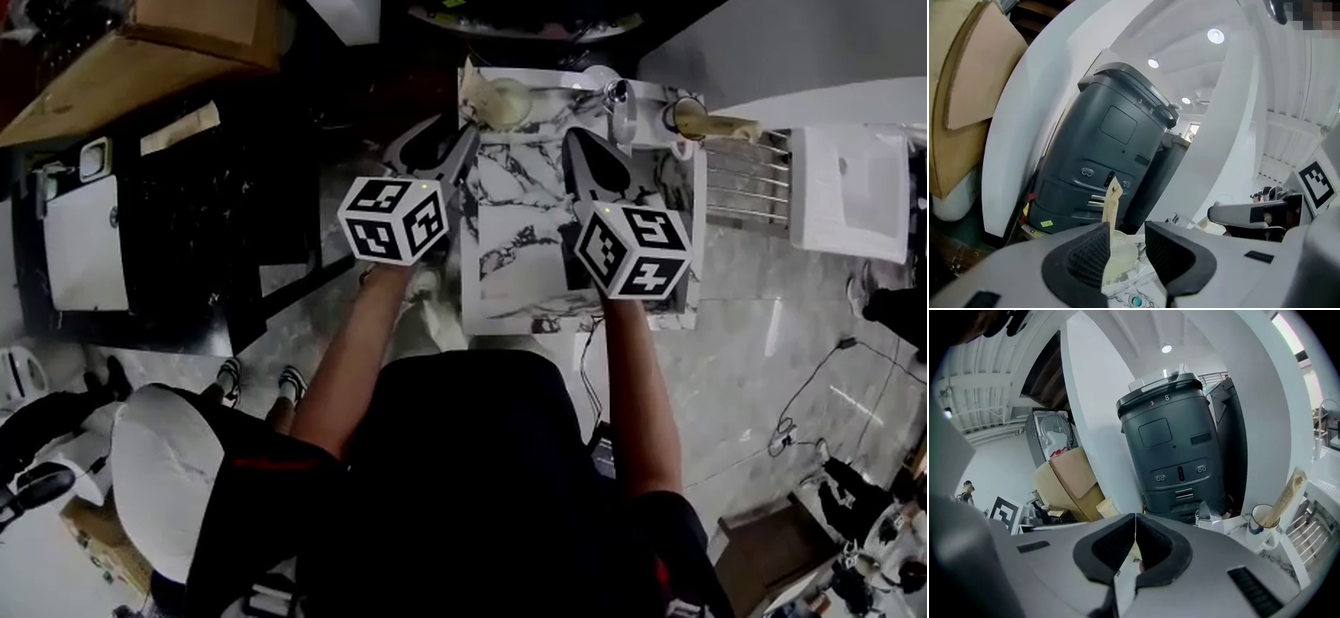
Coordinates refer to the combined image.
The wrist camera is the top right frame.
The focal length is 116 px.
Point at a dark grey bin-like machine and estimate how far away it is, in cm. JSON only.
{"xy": [1106, 151], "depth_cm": 50.7}
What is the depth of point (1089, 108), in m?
0.431
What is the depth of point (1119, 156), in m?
0.545
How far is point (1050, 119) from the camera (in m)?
0.737
